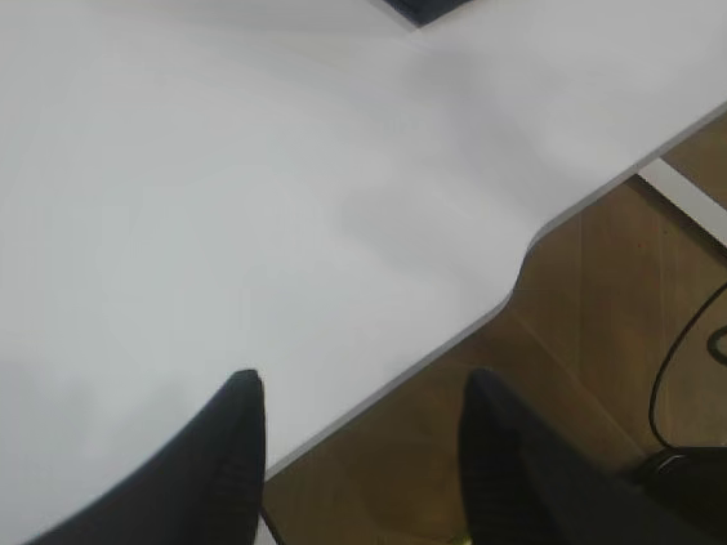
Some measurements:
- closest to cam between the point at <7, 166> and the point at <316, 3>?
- the point at <7, 166>
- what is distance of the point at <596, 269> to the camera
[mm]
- about 1243mm
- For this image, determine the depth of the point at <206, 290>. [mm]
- about 393mm
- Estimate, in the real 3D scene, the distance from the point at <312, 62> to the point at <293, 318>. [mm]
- about 221mm
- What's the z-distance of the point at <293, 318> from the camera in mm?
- about 381mm
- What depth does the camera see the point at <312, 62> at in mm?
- about 490mm
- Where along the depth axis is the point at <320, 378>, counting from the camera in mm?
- about 361mm
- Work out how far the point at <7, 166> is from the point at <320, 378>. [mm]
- about 282mm
